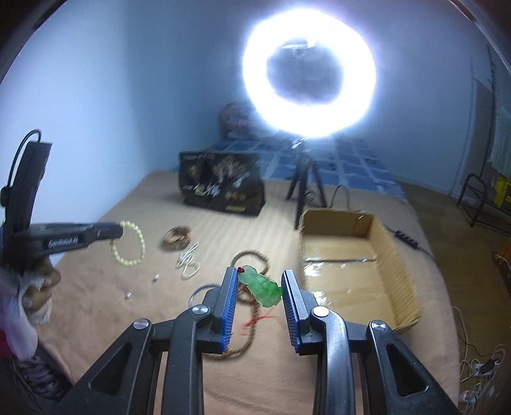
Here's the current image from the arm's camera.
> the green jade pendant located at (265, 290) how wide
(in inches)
About 0.5 in
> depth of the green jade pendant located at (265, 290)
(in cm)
About 11.4 cm
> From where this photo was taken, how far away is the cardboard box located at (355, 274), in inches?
About 12.7 in
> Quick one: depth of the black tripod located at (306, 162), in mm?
About 414 mm
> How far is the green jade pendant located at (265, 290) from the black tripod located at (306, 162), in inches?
About 14.3 in
